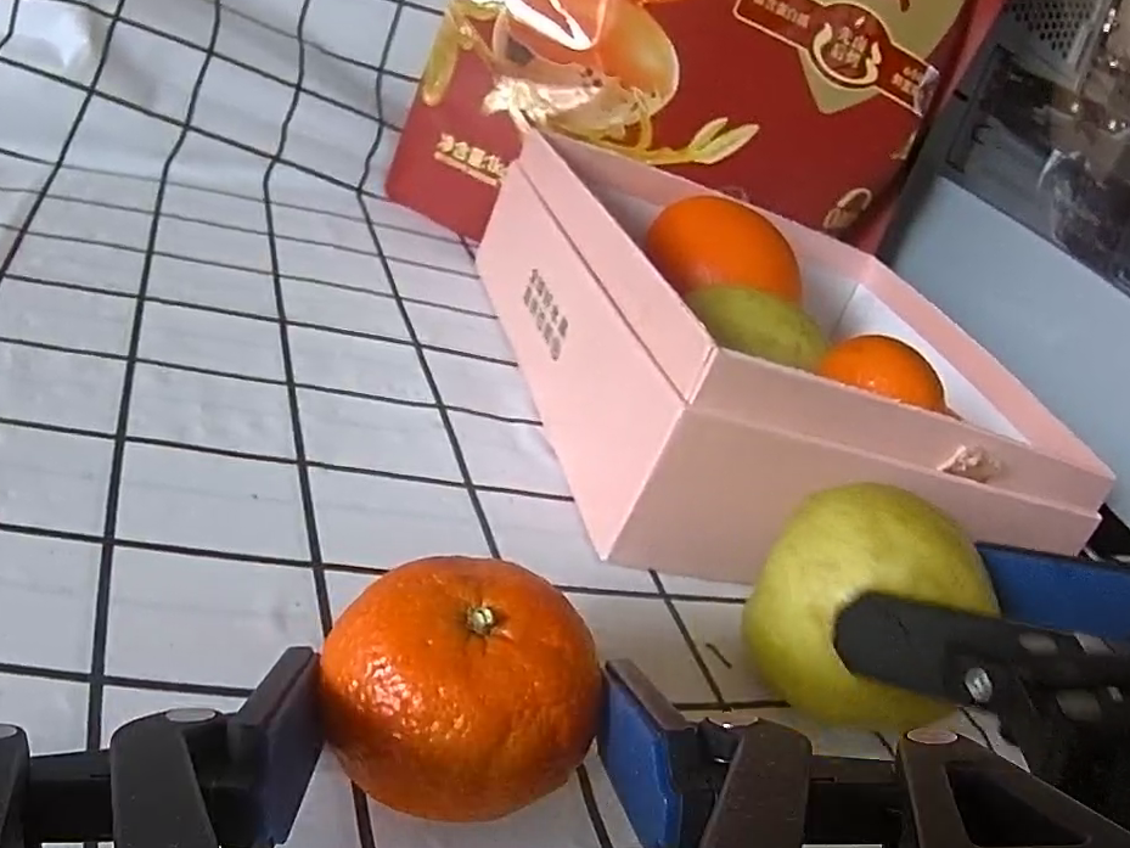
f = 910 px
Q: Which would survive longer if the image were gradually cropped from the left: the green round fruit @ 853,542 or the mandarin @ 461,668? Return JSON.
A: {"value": "the green round fruit"}
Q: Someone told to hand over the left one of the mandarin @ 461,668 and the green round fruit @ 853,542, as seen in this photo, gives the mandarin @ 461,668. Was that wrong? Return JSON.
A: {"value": "no"}
